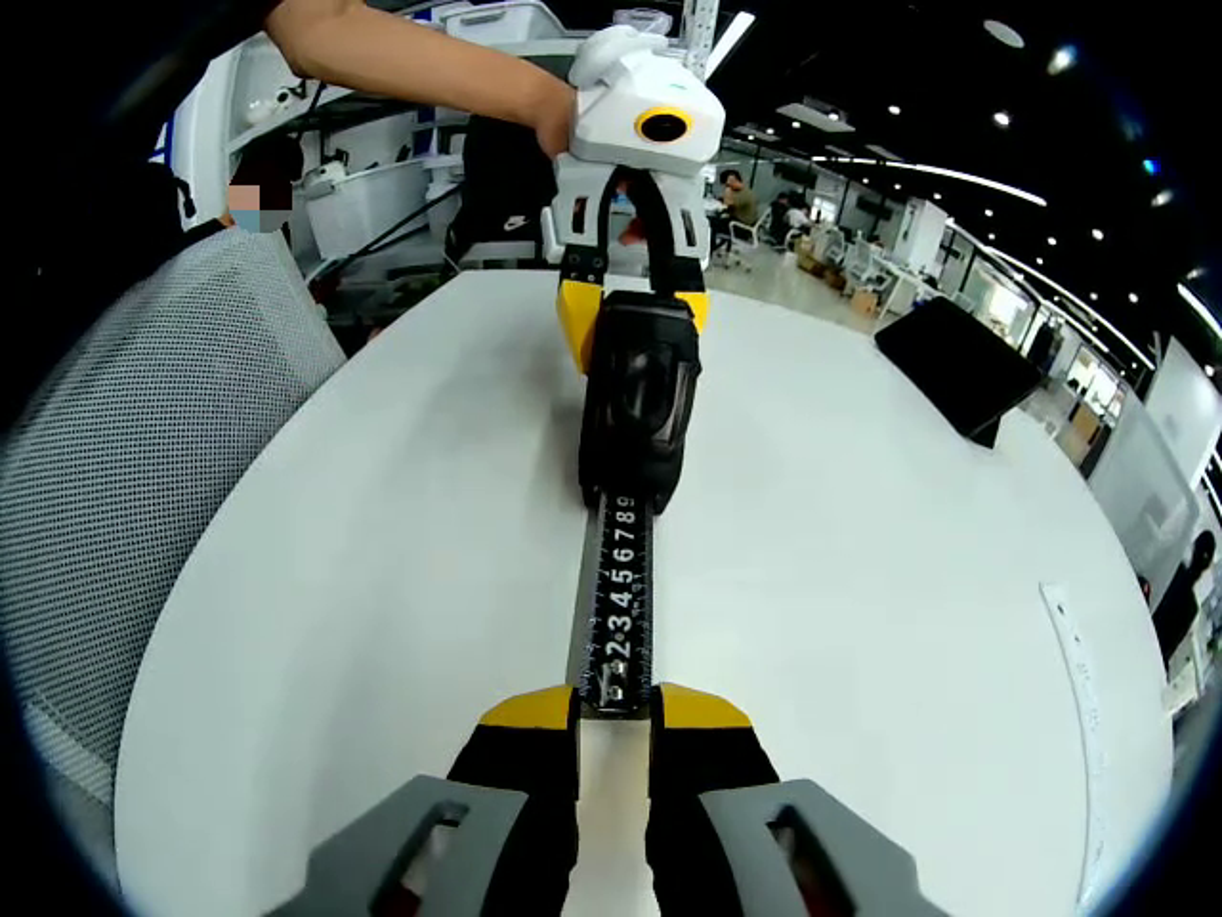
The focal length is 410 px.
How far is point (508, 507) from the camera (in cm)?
18.5
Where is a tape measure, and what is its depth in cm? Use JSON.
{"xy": [617, 673], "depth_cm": 11.9}
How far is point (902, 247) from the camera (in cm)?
352.7
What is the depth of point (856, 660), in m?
0.141
